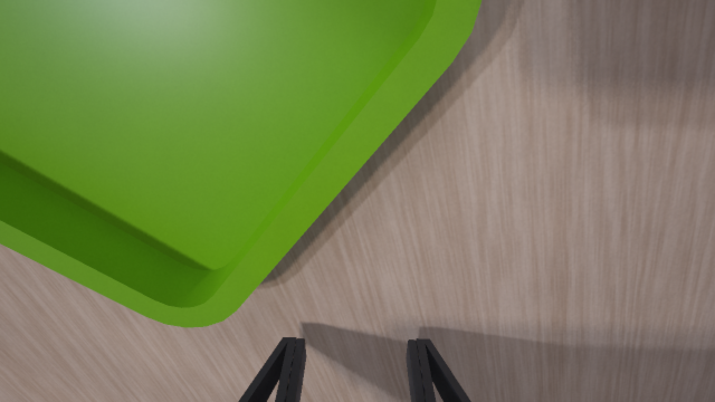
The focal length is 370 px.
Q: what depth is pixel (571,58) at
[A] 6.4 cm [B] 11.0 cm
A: [A] 6.4 cm
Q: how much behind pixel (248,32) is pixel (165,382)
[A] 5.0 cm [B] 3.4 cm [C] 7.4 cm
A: [A] 5.0 cm
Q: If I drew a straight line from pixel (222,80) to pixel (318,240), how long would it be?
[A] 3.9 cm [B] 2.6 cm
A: [A] 3.9 cm
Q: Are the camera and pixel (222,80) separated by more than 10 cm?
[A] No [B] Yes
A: [A] No
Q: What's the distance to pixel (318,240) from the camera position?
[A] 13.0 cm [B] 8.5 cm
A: [B] 8.5 cm
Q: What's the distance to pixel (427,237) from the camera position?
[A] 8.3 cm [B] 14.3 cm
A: [A] 8.3 cm
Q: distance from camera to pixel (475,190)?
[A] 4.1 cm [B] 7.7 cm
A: [B] 7.7 cm
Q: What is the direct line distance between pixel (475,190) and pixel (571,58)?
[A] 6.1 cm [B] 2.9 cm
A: [B] 2.9 cm
